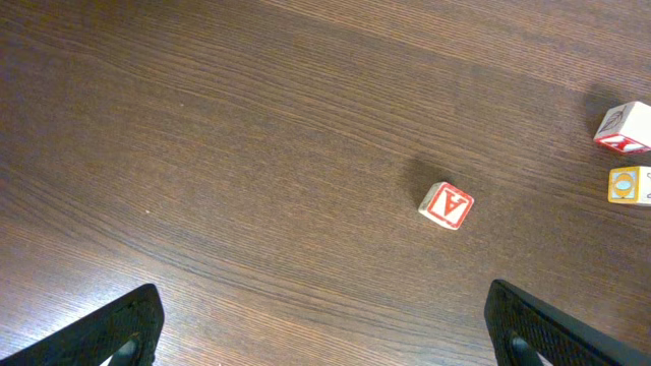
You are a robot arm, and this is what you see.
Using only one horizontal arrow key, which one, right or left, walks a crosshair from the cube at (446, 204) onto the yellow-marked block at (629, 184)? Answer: Right
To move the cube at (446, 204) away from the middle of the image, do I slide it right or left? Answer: Right
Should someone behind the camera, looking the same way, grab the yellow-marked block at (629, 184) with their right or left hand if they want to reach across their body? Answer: Left
